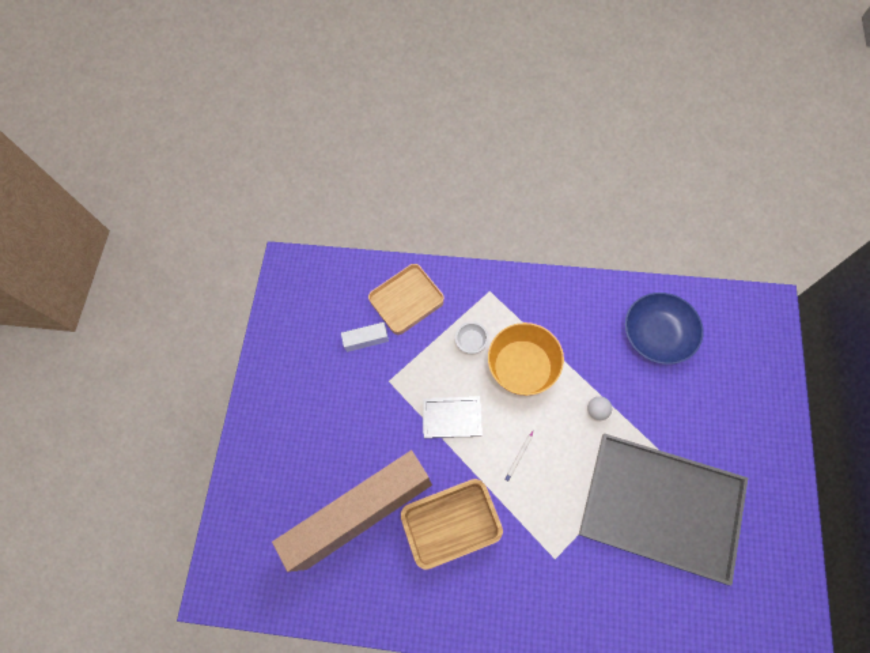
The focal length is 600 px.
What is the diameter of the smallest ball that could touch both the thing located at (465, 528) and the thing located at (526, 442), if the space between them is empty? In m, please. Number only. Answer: 0.035
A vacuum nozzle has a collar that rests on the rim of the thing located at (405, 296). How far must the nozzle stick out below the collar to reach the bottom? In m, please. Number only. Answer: 0.016
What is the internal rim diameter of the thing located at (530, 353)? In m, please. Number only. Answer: 0.120
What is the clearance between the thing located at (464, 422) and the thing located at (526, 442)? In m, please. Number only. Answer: 0.065
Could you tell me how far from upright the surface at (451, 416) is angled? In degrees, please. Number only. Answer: 90
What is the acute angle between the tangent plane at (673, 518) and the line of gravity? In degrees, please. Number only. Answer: 90
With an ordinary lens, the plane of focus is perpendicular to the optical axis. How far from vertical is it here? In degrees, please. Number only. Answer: 69
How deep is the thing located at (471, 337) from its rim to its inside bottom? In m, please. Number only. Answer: 0.017
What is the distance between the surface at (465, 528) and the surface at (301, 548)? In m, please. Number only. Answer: 0.259
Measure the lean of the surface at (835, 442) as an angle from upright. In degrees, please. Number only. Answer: 0
